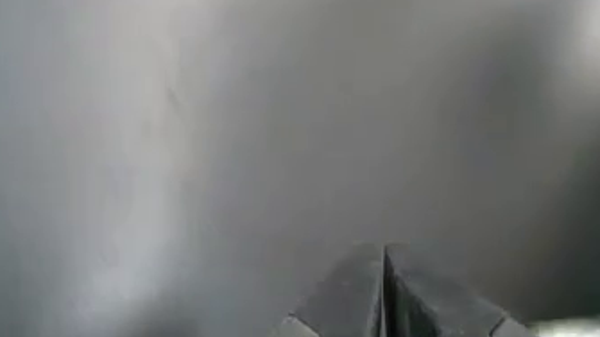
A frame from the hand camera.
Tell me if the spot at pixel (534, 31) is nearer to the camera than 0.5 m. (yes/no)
Yes.
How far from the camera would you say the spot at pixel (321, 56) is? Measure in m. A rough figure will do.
~0.22 m.
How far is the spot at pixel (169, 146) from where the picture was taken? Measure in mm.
~190 mm.
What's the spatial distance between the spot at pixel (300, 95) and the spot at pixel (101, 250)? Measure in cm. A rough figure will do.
~9 cm.
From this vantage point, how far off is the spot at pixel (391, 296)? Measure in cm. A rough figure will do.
~9 cm.
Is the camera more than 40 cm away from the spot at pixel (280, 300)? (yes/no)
No.
